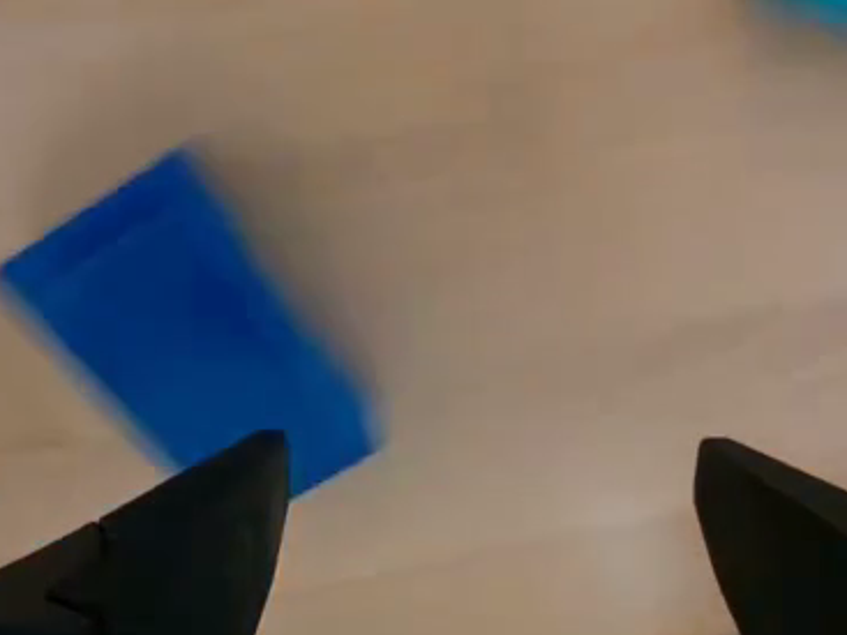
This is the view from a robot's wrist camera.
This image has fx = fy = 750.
### Move the end effector until it points at the small blue rectangular block at (188,345) — how far in each direction, sideways and vertical in cm?
Correction is 5.0 cm left and 1.0 cm up.

### Along the line the hand is pointing, how far ahead of the fingertips does the small blue rectangular block at (188,345) lie in cm?
Still 2.2 cm.

